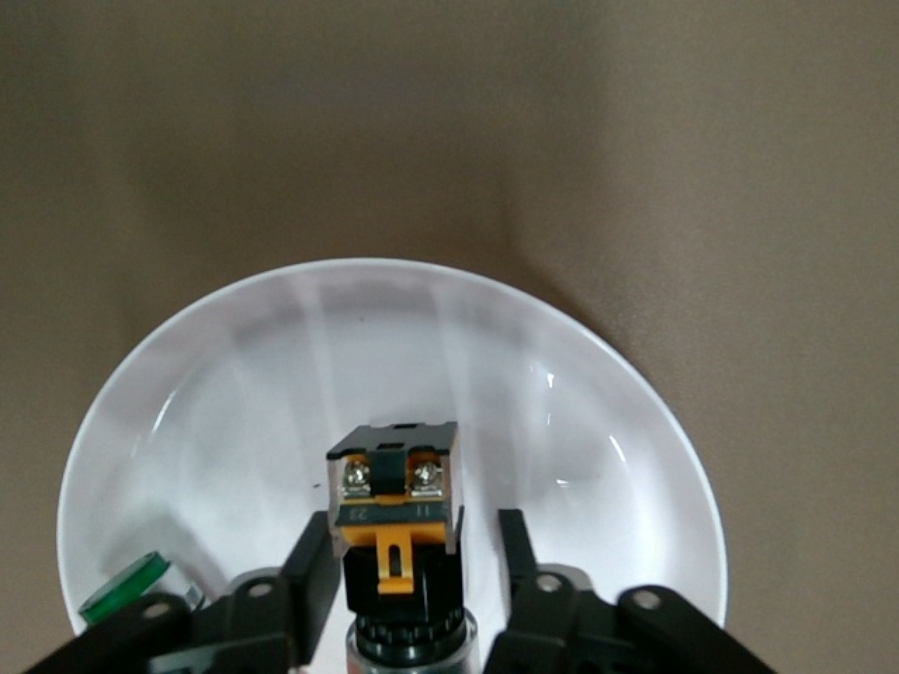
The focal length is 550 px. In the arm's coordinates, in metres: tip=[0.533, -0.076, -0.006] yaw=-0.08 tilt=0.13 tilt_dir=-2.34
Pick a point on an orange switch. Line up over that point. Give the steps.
Orange switch: at (396, 514)
Going straight down, the gripper lands at: (416, 536)
Offset right in the image ≈ 0.001 m
Offset up in the image ≈ 0.029 m
Image right, in the arm's axes = (cos(yaw), sin(yaw)) = (cos(-0.08), sin(-0.08)) = (0.997, -0.080)
Image up, in the arm's axes = (-sin(yaw), cos(yaw)) = (0.080, 0.997)
Move = offset right · image right + offset up · image up = 0.001 · (0.997, -0.080) + 0.029 · (0.080, 0.997) = (0.003, 0.029) m
Target = tip + move = (0.533, -0.076) + (0.003, 0.029) = (0.536, -0.047) m
Length of the move = √(0.003² + 0.029²) = 0.029 m
Lined up before moving (within 0.02 m)? 0.029 ≥ 0.02, so no
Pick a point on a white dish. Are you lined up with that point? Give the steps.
White dish: at (590, 420)
Going straight down, the gripper lands at: (416, 536)
Offset right in the image ≈ 0.049 m
Offset up in the image ≈ 0.040 m
Image right, in the arm's axes = (cos(yaw), sin(yaw)) = (cos(-0.08), sin(-0.08)) = (0.997, -0.080)
Image up, in the arm's axes = (-sin(yaw), cos(yaw)) = (0.080, 0.997)
Move = offset right · image right + offset up · image up = 0.049 · (0.997, -0.080) + 0.040 · (0.080, 0.997) = (0.052, 0.036) m
Target = tip + move = (0.533, -0.076) + (0.052, 0.036) = (0.585, -0.040) m
Length of the move = √(0.052² + 0.036²) = 0.063 m
Lined up (within 0.02 m)? 0.063 ≥ 0.02, so no
